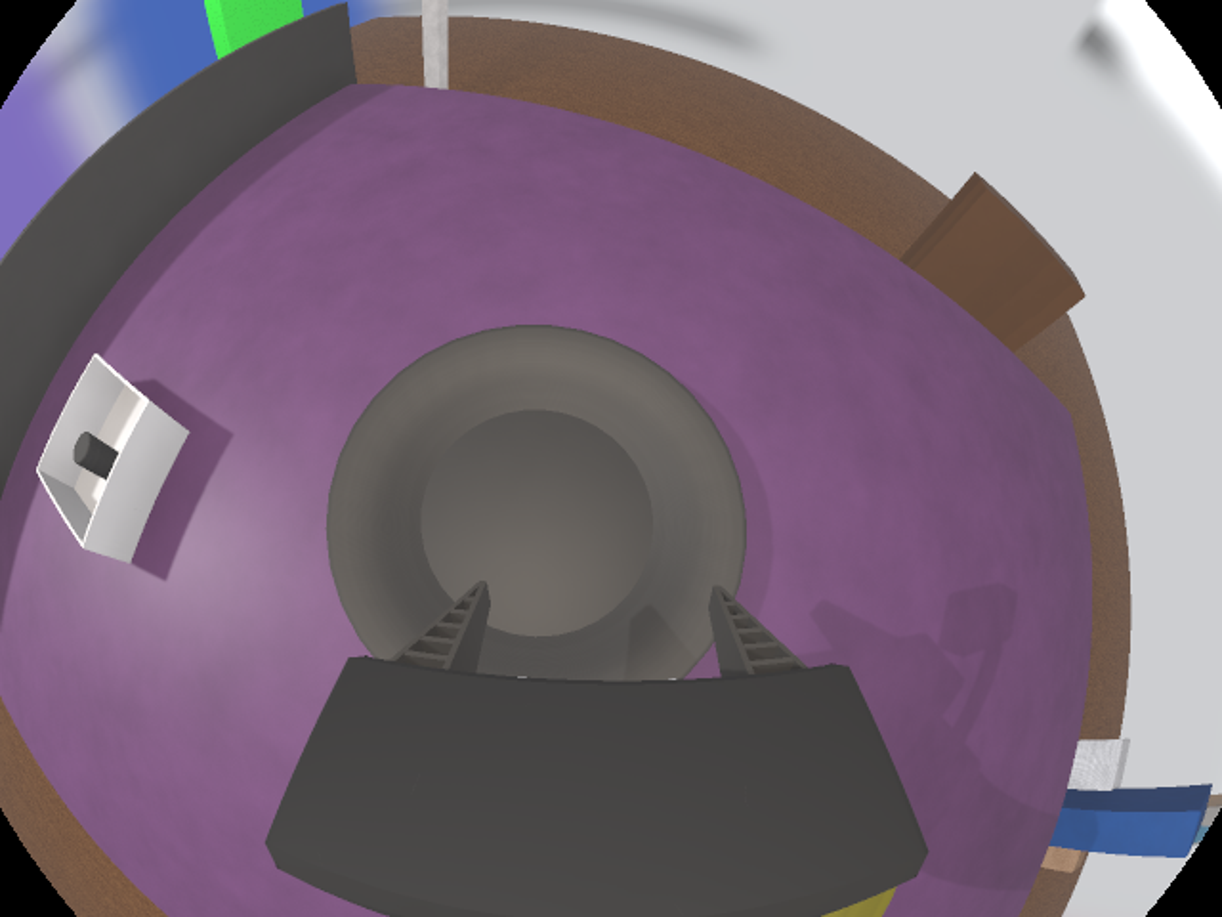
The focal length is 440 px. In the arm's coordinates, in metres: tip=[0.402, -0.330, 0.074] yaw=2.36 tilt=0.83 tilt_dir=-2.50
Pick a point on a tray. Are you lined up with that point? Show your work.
Tray: pixel (130, 470)
Where the gripper would land if it went straight down: (578, 605)
Offset right in the picture ≈ -0.288 m
Offset up in the picture ≈ 0.036 m
Picture right, in the arm's axes = (cos(yaw), sin(yaw)) = (cos(2.36), sin(2.36)) = (-0.710, 0.704)
Picture up, in the arm's axes = (-sin(yaw), cos(yaw)) = (-0.704, -0.710)
Move = offset right * picture right + offset up * picture up = -0.288 * (-0.710, 0.704) + 0.036 * (-0.704, -0.710) = (0.179, -0.228) m
Target = tip + move = (0.402, -0.330) + (0.179, -0.228) = (0.581, -0.558) m
Length of the move = sqrt(0.179^2 + (-0.228)^2) = 0.290 m
Lined up (within 0.02 m)? 0.290 >= 0.02, so no
